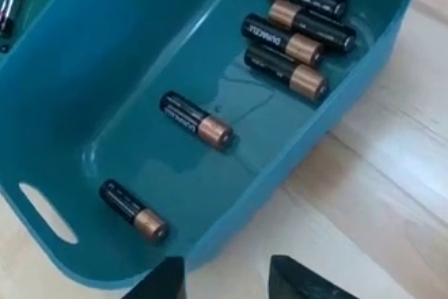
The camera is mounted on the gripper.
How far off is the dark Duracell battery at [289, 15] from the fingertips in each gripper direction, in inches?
1.9 in to the right; 2.7 in up; 6.5 in forward
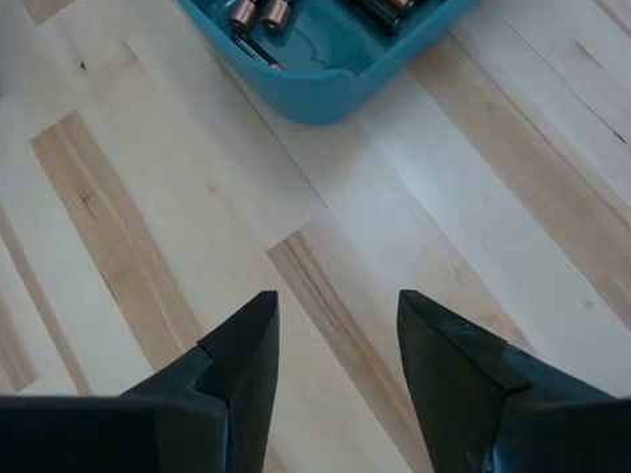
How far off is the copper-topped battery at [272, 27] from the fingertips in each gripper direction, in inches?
1.0 in to the left; 3.4 in up; 7.7 in forward
